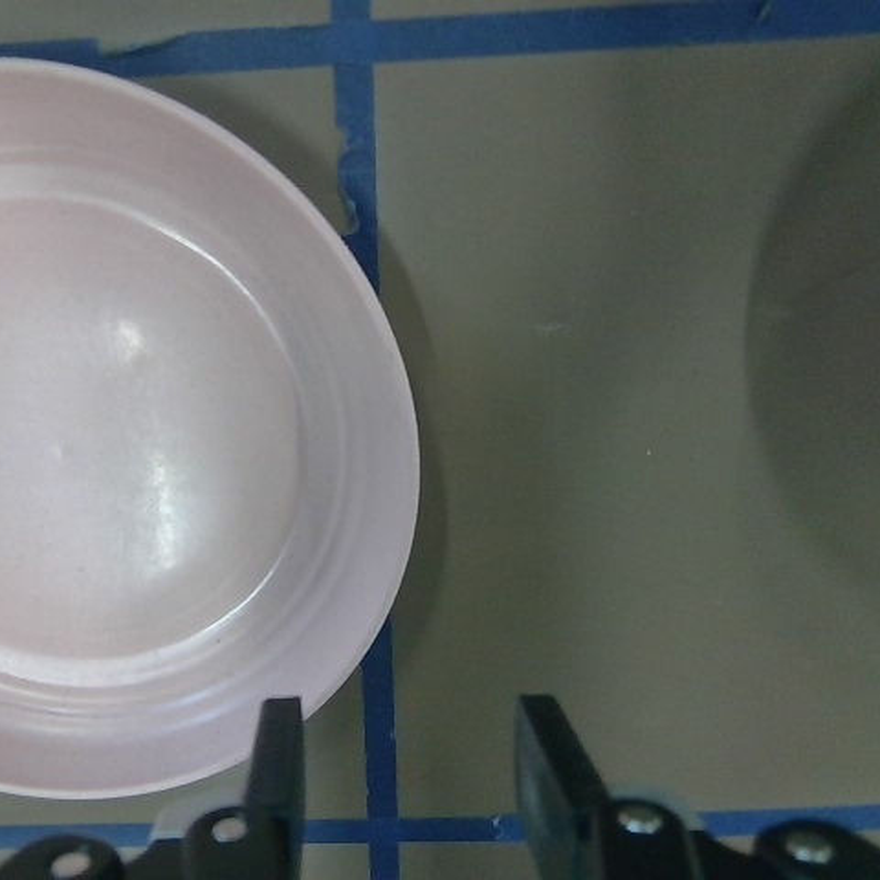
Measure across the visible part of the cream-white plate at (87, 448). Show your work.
Actual size: about 20.0 cm
Opposite edges: (84, 72), (84, 796)
Size in the image = 796 - 72 = 724 px
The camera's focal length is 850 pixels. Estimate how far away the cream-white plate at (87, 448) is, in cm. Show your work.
Depth = focal length * actual size / size in the image = 850 * 20.0 / 724 = 23.5 cm
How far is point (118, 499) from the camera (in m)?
0.249
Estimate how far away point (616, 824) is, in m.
0.111
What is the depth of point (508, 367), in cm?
23.6
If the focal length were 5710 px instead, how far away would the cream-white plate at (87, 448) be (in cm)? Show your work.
Depth = focal length * actual size / size in the image = 5710 * 20.0 / 724 = 157.7 cm
